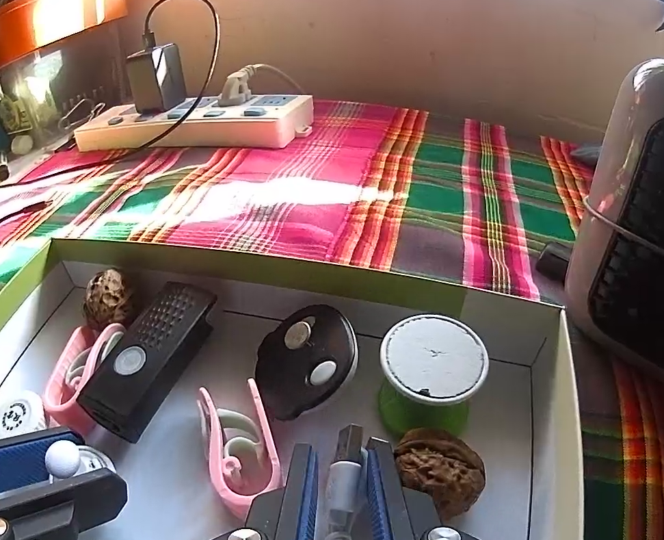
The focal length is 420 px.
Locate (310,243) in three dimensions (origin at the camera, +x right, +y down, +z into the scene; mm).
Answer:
(-11, -14, 226)

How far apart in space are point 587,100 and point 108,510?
1.725 ft

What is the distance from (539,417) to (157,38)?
623 millimetres

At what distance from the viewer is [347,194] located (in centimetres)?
27.1

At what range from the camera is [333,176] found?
290mm

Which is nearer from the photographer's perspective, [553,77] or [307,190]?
[307,190]

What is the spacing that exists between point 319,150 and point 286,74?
0.229 meters

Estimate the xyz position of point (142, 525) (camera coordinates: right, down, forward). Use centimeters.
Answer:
(-6.5, 8.2, 11.2)

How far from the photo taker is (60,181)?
0.342 m

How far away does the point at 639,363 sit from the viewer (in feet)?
0.481

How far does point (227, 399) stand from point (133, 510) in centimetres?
5.6

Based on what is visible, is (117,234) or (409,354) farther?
(117,234)

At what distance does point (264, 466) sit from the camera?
0.383ft

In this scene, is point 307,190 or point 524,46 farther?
point 524,46

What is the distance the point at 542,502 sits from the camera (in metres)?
0.105

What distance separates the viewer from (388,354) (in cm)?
12.6

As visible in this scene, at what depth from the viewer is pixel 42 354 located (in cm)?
17.0
